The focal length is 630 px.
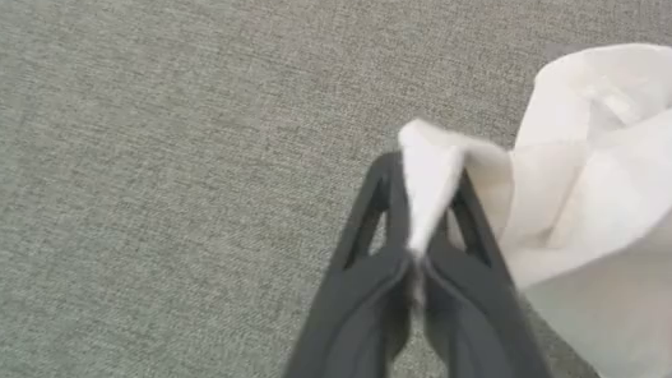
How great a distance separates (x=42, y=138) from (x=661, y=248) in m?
0.186

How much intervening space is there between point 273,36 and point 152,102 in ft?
0.156

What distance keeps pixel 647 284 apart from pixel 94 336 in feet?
0.476

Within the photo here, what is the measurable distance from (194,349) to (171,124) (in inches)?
2.82

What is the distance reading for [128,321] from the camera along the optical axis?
194 mm

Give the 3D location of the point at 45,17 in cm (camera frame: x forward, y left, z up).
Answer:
(23.9, 10.4, 6.2)

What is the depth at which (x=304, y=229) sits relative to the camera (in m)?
0.201

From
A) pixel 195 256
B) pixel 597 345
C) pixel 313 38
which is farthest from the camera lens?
pixel 313 38

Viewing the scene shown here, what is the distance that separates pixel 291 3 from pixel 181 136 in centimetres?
6.7

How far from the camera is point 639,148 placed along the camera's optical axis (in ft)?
0.391

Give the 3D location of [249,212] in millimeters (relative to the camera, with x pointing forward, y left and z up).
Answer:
(205, 26, -7)

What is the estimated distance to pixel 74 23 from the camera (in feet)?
0.781

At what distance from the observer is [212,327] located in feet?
0.630

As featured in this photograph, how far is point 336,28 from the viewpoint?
0.236 meters

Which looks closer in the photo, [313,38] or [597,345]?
[597,345]

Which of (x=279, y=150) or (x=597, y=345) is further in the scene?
(x=279, y=150)

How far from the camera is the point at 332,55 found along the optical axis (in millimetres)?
230

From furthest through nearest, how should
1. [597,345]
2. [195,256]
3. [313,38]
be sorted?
1. [313,38]
2. [195,256]
3. [597,345]

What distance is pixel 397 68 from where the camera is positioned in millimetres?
227

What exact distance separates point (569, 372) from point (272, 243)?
0.094 meters

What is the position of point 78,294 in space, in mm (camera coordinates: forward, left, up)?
(197, 71, -28)

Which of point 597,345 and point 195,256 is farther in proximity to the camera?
point 195,256

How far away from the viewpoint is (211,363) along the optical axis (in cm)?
18.9
